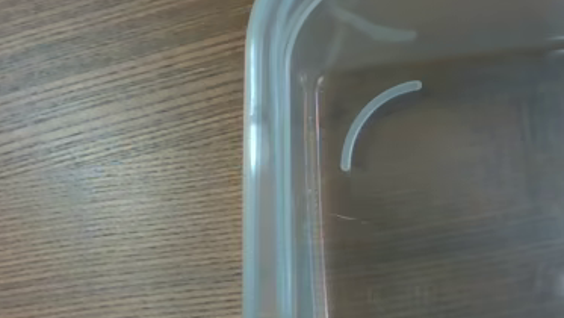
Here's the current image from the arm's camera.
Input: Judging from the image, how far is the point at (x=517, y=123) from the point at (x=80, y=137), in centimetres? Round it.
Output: 16 centimetres.
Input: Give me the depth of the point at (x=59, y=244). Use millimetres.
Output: 186 millimetres.
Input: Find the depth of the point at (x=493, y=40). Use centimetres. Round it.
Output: 17 centimetres.
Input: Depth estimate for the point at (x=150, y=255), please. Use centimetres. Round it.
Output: 18 centimetres.
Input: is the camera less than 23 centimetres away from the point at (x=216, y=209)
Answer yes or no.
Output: Yes.
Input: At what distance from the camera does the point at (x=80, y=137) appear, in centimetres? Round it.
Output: 18 centimetres.
